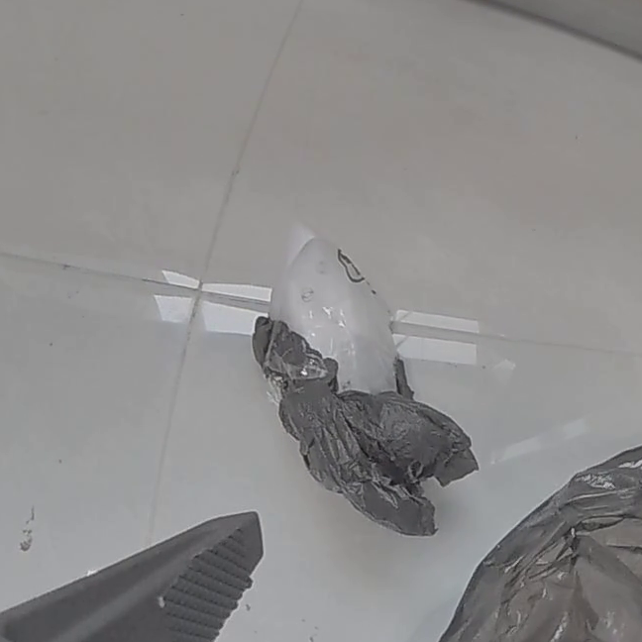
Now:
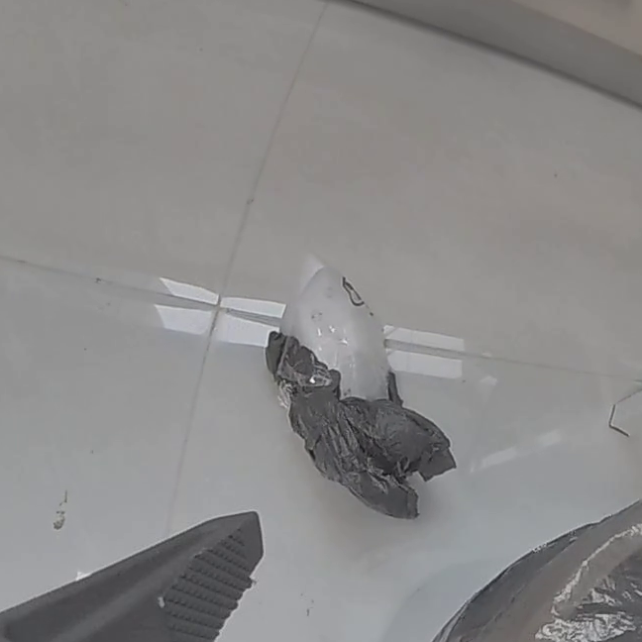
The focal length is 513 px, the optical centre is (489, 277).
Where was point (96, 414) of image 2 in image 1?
[65, 418]
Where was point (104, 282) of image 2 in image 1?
[73, 269]
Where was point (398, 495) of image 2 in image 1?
[410, 508]
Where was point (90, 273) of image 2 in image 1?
[58, 260]
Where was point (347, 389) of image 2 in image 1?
[345, 382]
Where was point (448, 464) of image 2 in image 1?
[469, 466]
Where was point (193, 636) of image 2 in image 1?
on the gripper
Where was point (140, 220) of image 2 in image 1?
[113, 198]
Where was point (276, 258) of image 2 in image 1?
[265, 234]
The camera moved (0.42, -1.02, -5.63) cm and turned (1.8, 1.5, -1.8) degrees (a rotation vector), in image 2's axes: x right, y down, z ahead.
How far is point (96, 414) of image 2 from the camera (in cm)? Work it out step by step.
Match in image 1: (65, 418)
Lens distortion: too large to triangulate
Depth ≈ 31.5 cm
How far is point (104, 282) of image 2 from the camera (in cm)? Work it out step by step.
Match in image 1: (73, 269)
Lens distortion: too large to triangulate
Depth ≈ 35.8 cm
